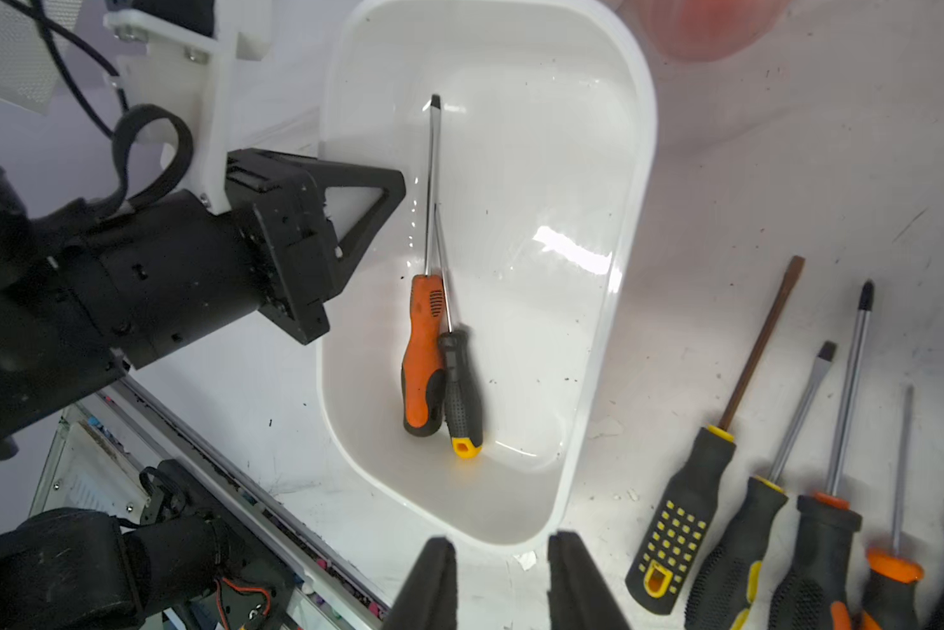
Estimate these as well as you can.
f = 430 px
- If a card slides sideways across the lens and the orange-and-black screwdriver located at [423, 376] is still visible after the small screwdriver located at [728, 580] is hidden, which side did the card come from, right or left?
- Right
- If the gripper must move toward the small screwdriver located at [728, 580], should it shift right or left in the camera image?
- Right
